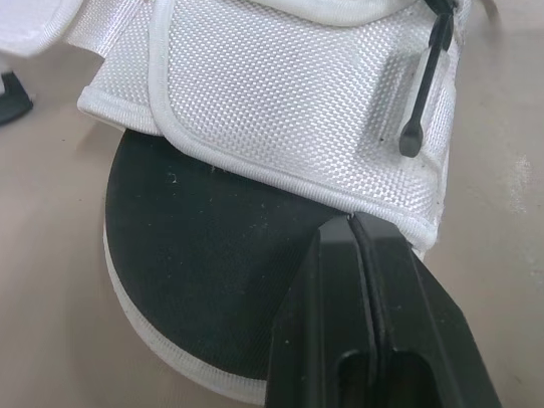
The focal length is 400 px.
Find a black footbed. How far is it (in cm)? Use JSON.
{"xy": [209, 243], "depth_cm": 10.0}
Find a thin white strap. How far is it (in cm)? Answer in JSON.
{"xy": [110, 5], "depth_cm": 12.3}
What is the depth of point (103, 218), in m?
0.112
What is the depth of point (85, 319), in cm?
9.6
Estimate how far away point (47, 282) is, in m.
0.104
